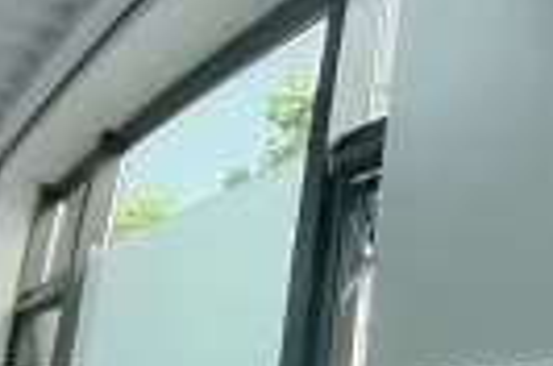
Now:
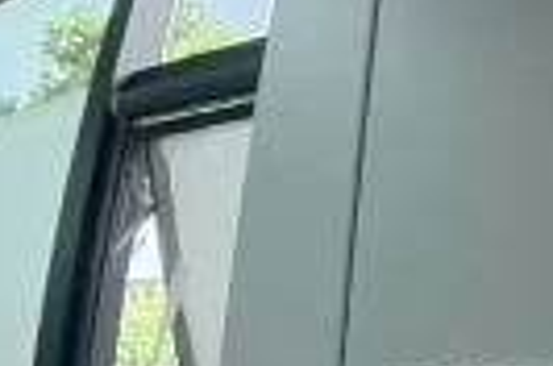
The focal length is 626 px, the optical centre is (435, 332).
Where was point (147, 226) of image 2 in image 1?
[368, 273]
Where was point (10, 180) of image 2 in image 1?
[246, 240]
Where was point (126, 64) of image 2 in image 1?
[338, 126]
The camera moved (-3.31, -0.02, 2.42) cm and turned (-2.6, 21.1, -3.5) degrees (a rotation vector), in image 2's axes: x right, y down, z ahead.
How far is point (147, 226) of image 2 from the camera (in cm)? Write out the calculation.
In image 1: (368, 273)
Lens distortion: too large to triangulate
Depth ~ 124.7 cm
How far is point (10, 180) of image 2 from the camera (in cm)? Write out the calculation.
In image 1: (246, 240)
Lens distortion: too large to triangulate
Depth ~ 135.9 cm
